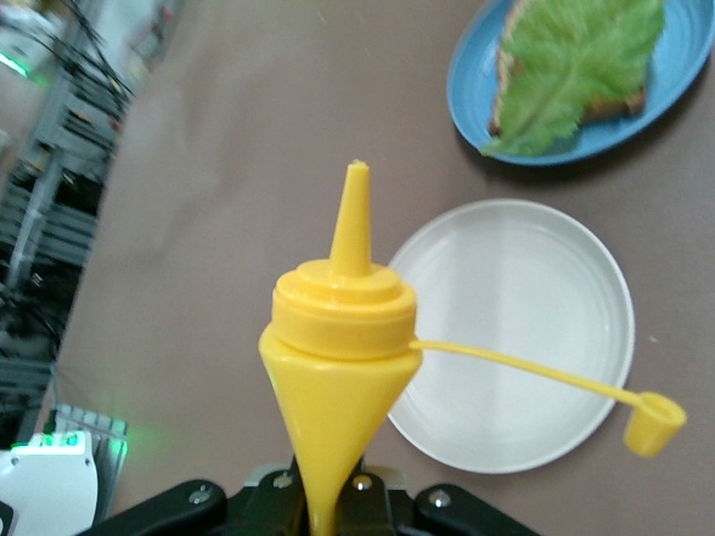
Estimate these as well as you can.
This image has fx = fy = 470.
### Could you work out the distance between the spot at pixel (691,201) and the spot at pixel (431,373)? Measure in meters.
Somewhere around 0.216 meters.

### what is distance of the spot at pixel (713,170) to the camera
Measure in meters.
Roughly 0.302 meters.

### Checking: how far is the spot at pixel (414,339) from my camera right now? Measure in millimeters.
Somewhere near 126 millimeters.

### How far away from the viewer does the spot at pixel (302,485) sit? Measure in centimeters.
It's roughly 11.6 centimeters from the lens.

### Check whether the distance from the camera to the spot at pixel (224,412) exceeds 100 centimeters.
No

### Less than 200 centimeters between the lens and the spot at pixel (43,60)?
Yes

